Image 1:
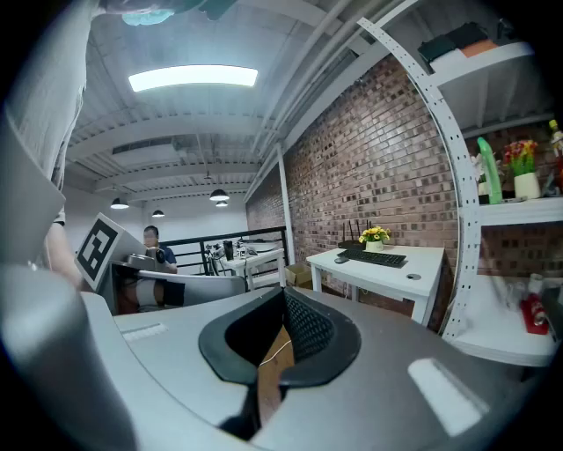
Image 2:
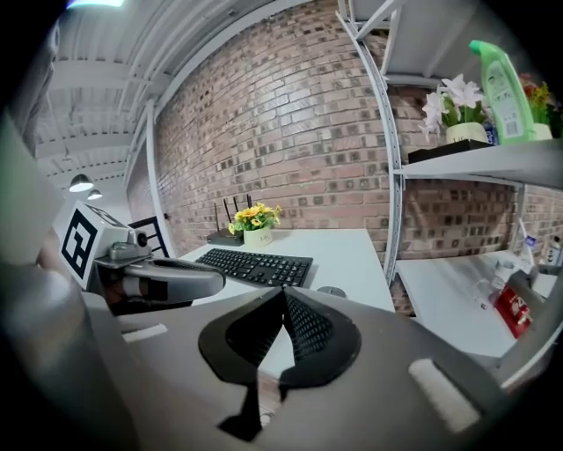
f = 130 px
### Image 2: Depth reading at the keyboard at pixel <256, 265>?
0.36m

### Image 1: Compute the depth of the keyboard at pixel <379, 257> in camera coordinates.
0.64m

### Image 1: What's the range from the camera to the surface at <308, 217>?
1.99m

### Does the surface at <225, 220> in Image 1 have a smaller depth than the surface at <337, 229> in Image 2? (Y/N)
N

